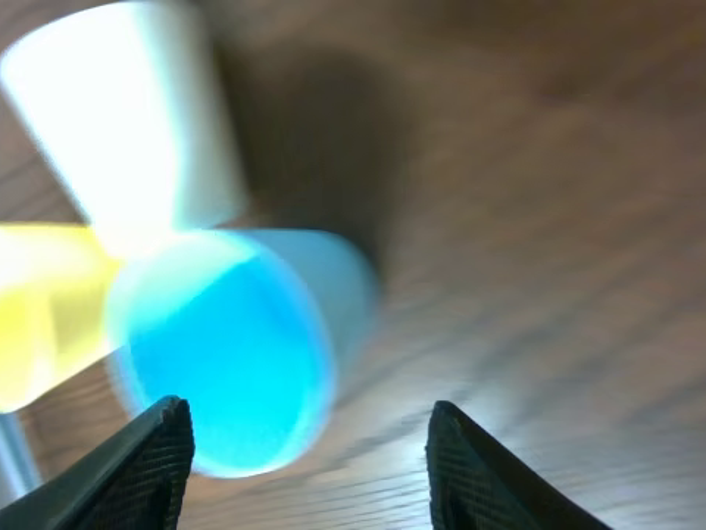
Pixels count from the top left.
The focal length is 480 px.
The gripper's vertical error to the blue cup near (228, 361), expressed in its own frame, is 4.1 centimetres down.
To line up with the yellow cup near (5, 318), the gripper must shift left.
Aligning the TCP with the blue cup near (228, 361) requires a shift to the left.
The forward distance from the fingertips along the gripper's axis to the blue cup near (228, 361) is 8.1 centimetres.
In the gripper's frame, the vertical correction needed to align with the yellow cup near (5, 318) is 3.5 centimetres down.
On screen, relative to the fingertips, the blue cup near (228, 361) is higher.
